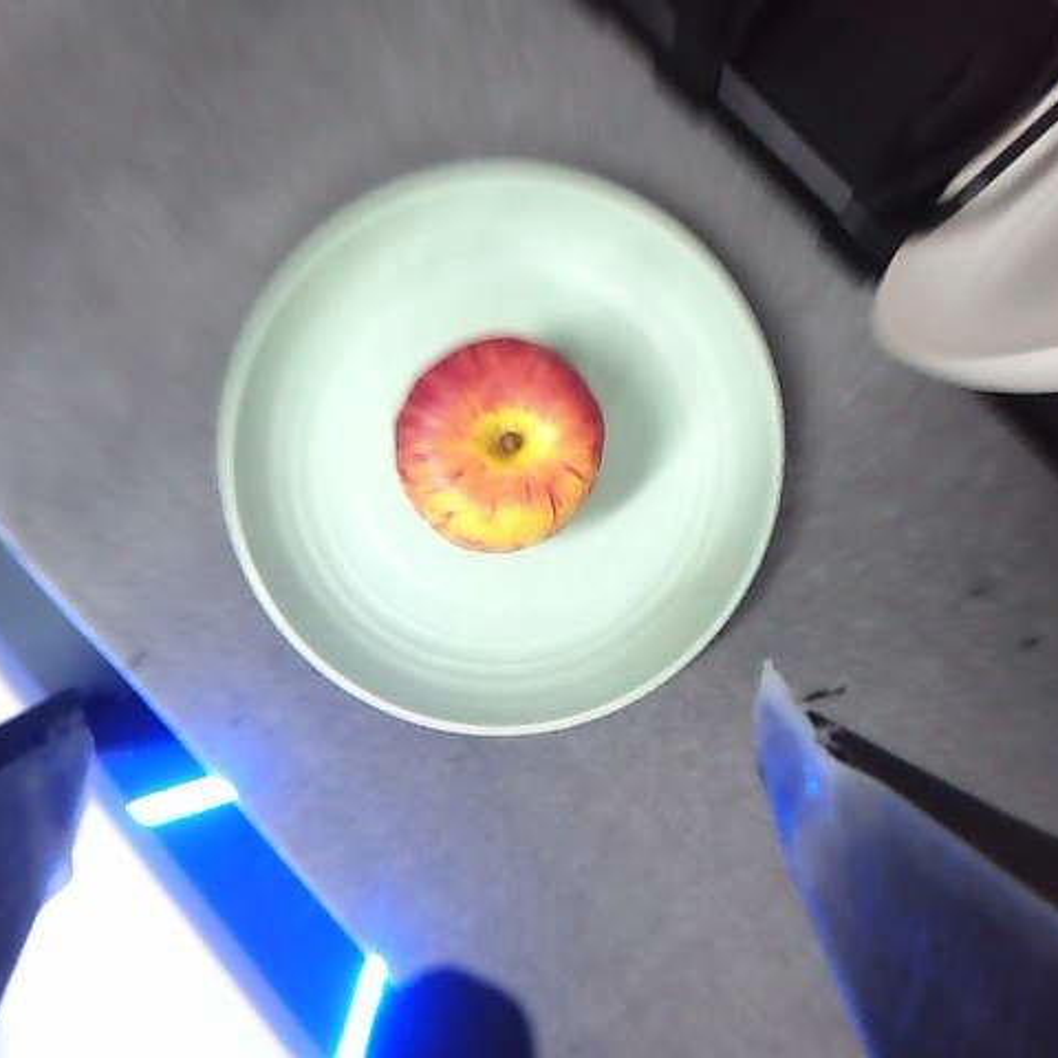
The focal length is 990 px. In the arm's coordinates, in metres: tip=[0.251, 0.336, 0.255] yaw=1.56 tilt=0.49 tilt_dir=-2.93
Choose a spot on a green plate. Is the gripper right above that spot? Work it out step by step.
Green plate: pixel (554, 633)
Spot straight below the gripper: (500, 664)
Gap right in the picture ≈ 0.019 m
Gap up in the picture ≈ 0.012 m
Picture right, in the arm's axes = (cos(yaw), sin(yaw)) = (cos(1.56), sin(1.56)) = (0.011, 1.000)
Picture up, in the arm's axes = (-sin(yaw), cos(yaw)) = (-1.000, 0.011)
Move = gap right × picture right + gap up × picture up = 0.019 × (0.011, 1.000) + 0.012 × (-1.000, 0.011) = (-0.012, 0.019) m
Goal = tip + move = (0.251, 0.336) + (-0.012, 0.019) = (0.239, 0.355) m
Length of the move = √((-0.012)² + 0.019²) = 0.022 m
Lined up (within 0.02 m)? 0.022 ≥ 0.02, so no
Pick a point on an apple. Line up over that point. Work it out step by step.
Apple: pixel (499, 428)
Spot straight below the gripper: (500, 664)
Gap right in the picture ≈ 0.001 m
Gap up in the picture ≈ 0.076 m
Picture right, in the arm's axes = (cos(yaw), sin(yaw)) = (cos(1.56), sin(1.56)) = (0.011, 1.000)
Picture up, in the arm's axes = (-sin(yaw), cos(yaw)) = (-1.000, 0.011)
Move = gap right × picture right + gap up × picture up = 0.001 × (0.011, 1.000) + 0.076 × (-1.000, 0.011) = (-0.076, 0.002) m
Goal = tip + move = (0.251, 0.336) + (-0.076, 0.002) = (0.175, 0.338) m
Length of the move = √((-0.076)² + 0.002²) = 0.076 m
Lined up already (within 0.02 m)? 0.076 ≥ 0.02, so no
